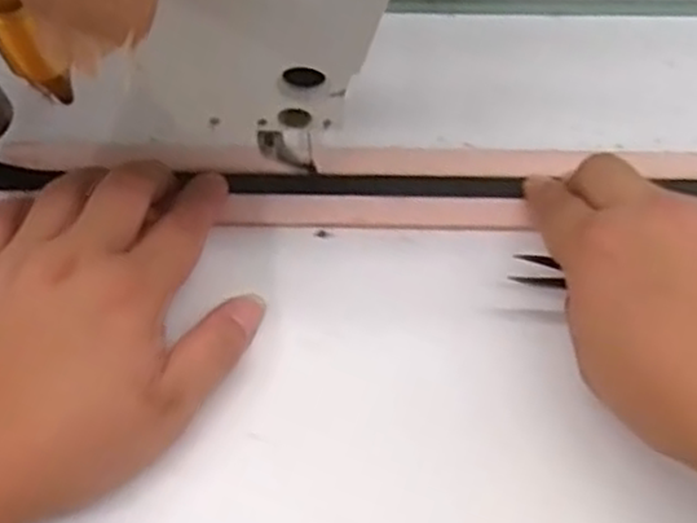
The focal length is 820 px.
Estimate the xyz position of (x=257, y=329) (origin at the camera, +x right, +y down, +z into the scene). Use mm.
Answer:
(-39, 29, 357)

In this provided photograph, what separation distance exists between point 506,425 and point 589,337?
62mm

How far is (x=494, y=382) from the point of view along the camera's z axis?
34.9 centimetres

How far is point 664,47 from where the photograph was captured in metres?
0.425

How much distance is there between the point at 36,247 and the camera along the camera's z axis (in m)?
0.325

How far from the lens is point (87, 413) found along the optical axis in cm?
30.1

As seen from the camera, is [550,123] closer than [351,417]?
No

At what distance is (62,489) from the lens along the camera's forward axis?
0.998ft

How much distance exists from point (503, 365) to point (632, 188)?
3.74 inches

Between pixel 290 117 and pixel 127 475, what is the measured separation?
0.151 metres

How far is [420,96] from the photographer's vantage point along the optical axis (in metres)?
0.411

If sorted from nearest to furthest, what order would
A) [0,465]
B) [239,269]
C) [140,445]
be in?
[0,465] < [140,445] < [239,269]

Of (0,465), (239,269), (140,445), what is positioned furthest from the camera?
(239,269)

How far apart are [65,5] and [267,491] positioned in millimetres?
200

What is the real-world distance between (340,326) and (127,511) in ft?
0.373

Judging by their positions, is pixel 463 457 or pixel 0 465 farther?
pixel 463 457

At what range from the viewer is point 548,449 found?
13.19 inches

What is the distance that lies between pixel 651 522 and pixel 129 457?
203 millimetres

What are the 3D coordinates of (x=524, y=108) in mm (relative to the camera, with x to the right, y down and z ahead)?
(89, -77, 411)

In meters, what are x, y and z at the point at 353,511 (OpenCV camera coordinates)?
(0.002, 0.099, 0.326)

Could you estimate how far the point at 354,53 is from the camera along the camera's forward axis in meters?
0.271

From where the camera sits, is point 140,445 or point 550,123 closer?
point 140,445

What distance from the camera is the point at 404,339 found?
35.9cm
